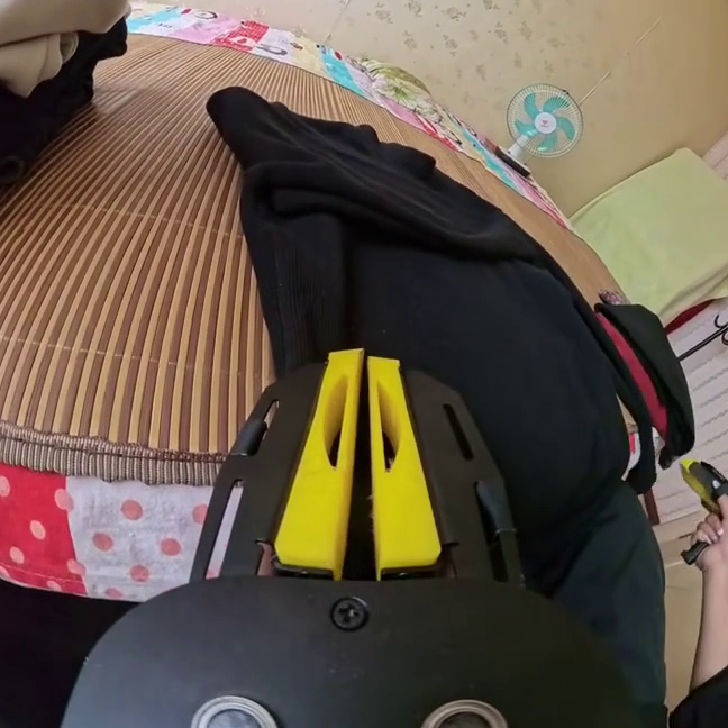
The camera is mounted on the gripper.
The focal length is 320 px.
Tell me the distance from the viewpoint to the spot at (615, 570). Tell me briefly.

Maybe 0.265 m.

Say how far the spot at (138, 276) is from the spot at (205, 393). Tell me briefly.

About 0.075 m apart.

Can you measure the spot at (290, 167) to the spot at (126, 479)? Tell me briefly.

approx 0.211 m

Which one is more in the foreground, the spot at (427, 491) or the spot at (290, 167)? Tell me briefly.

The spot at (427, 491), I think.

